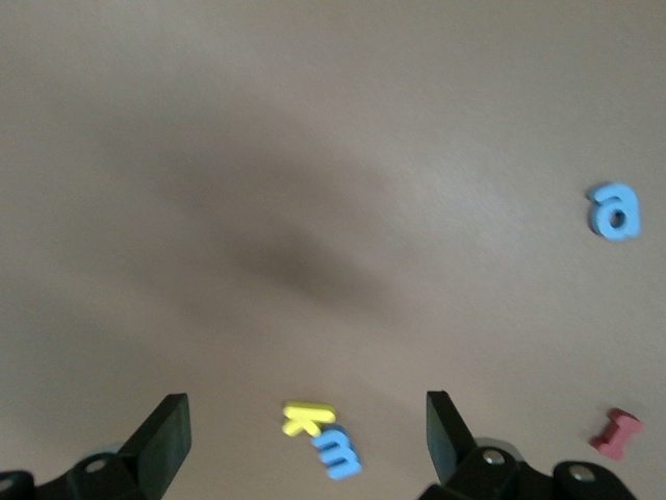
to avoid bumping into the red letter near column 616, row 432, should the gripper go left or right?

left

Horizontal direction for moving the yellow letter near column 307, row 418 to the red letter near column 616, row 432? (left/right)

right

